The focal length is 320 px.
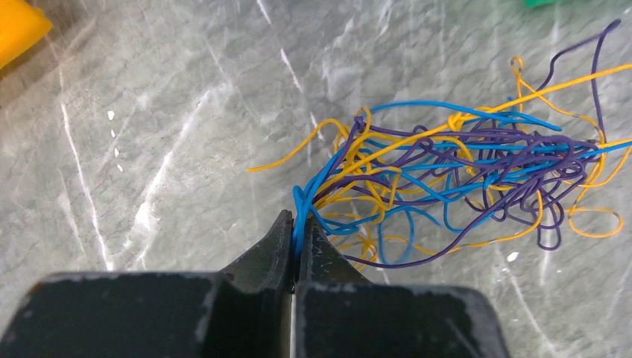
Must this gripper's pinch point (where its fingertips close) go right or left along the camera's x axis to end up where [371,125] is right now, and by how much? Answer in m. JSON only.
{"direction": "right", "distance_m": 0.039}

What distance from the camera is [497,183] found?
0.594ft

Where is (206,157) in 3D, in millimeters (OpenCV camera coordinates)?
(-63, -13, 184)

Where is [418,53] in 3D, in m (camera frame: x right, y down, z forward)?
(0.061, -0.076, 0.191)

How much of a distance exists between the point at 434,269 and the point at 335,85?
0.133 m

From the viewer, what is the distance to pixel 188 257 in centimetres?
19.0

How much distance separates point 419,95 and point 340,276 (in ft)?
0.490

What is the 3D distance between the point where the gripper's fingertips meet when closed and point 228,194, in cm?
6.0

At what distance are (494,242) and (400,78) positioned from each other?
12.5 cm

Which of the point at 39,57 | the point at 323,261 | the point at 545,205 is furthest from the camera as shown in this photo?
the point at 545,205

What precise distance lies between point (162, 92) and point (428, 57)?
155 millimetres

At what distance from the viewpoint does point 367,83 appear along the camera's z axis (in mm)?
190

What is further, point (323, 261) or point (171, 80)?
point (171, 80)

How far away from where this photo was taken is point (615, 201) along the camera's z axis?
0.219 meters

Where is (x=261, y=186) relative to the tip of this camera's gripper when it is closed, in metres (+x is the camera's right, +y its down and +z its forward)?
(-0.026, -0.014, 0.041)

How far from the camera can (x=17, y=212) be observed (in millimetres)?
176

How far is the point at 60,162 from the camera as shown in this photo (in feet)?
0.576

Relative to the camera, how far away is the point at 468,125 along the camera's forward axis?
199mm

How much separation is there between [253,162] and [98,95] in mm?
91

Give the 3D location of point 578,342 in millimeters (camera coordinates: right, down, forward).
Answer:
(191, 117, 231)

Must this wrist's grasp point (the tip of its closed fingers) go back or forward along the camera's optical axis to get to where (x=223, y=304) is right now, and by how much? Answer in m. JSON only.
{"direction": "back", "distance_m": 0.112}

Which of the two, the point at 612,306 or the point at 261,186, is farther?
the point at 612,306

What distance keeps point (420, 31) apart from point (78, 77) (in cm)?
19.3

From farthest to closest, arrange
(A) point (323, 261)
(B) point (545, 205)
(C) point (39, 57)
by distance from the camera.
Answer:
(B) point (545, 205) → (C) point (39, 57) → (A) point (323, 261)

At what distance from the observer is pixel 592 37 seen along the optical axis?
202 millimetres

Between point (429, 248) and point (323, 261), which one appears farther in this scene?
point (429, 248)

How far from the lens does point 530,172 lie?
0.174 metres
